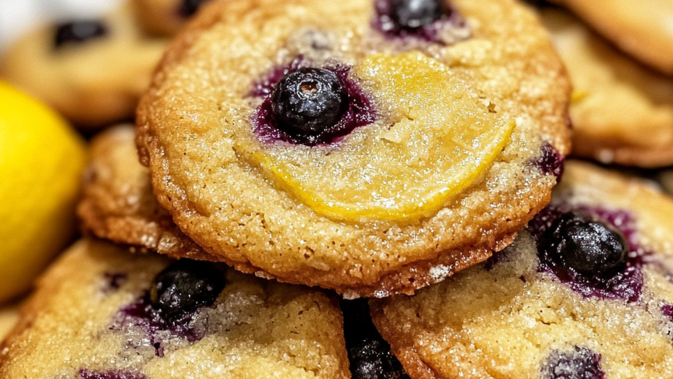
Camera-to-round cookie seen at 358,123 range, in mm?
208 millimeters.
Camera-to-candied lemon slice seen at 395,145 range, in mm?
203 millimeters.
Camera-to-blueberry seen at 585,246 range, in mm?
214 millimeters.
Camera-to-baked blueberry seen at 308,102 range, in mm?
203 millimeters.
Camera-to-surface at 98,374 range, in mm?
205 millimeters.
